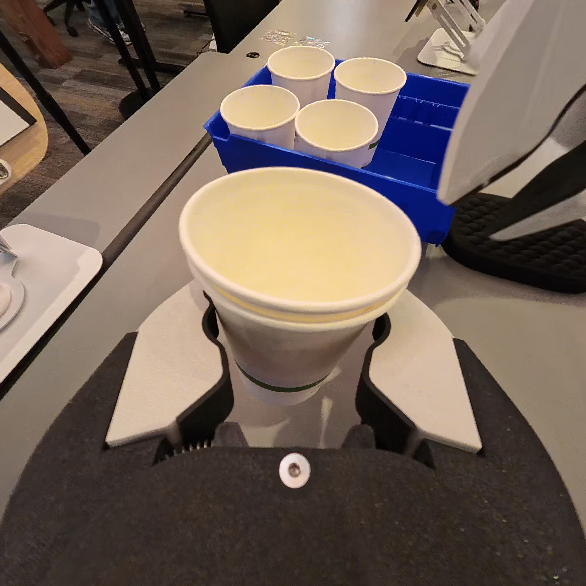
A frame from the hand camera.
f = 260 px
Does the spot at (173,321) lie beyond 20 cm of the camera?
Nope
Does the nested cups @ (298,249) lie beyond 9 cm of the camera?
Yep
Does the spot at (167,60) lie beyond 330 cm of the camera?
Nope
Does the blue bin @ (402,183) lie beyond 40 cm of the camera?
Nope
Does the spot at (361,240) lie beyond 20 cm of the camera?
Nope
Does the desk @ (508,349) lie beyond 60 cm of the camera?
Nope
